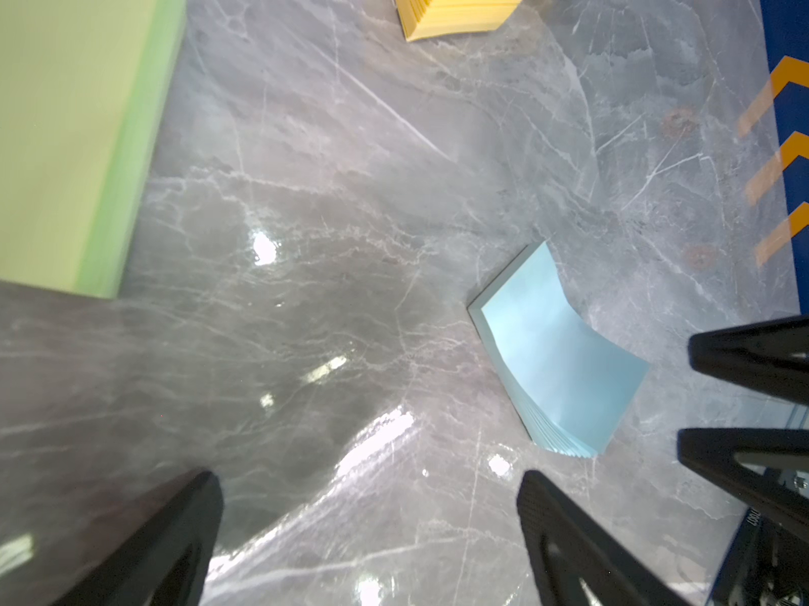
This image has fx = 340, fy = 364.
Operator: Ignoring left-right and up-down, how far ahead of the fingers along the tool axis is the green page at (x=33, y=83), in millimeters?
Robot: 15 mm more.
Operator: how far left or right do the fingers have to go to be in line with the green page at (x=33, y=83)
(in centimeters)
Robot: It's 6.6 cm left.
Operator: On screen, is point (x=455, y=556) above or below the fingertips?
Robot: In the image, point (x=455, y=556) is below the fingertips.
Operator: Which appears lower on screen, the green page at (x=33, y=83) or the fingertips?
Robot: The fingertips are lower in the picture.
